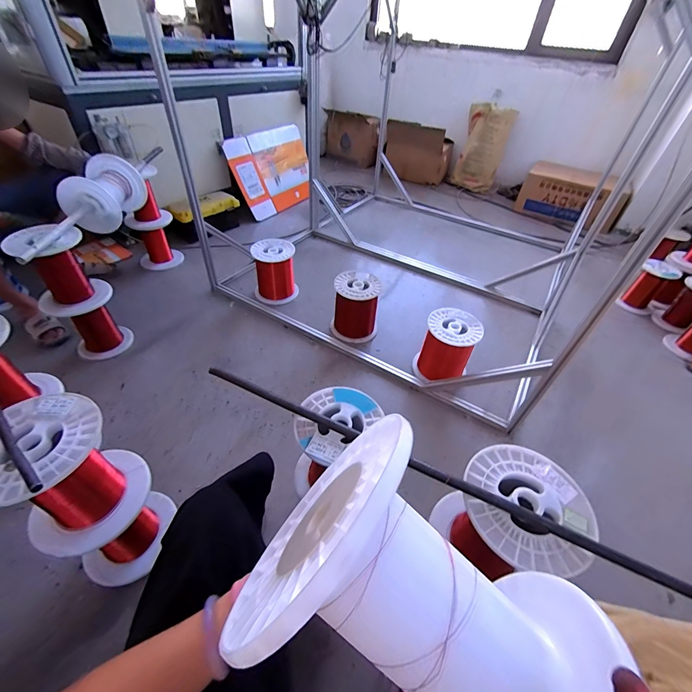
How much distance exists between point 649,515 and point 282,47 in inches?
119.76

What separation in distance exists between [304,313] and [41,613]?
120.1 centimetres

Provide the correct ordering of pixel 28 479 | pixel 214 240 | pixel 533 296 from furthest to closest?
pixel 214 240 → pixel 533 296 → pixel 28 479

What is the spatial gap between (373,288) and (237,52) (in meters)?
1.784

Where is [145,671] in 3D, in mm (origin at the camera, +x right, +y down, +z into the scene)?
(-185, 300, 305)

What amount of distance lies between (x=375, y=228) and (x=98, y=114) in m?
1.516

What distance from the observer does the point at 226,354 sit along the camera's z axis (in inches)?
52.01

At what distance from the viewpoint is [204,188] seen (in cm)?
213.9

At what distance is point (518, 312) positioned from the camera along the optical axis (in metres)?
1.674

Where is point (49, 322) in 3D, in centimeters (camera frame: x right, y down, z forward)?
(-117.6, -9.2, 130.8)

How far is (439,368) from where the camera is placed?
122.4cm

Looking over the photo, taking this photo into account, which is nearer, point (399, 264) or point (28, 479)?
point (28, 479)

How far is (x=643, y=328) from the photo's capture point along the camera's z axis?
160.9 cm

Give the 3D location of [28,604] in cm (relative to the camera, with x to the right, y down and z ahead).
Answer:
(-71.3, 58.0, 74.2)

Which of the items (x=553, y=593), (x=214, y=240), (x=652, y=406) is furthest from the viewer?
(x=214, y=240)

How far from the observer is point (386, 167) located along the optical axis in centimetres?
246.5

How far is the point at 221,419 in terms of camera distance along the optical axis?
1.123 m

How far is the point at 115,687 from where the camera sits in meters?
0.293

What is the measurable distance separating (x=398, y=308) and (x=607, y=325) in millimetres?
1049

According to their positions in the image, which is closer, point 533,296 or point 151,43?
point 151,43

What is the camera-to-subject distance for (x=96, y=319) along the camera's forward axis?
47.15 inches

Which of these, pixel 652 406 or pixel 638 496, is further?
pixel 652 406

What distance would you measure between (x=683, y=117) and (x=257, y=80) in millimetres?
2479
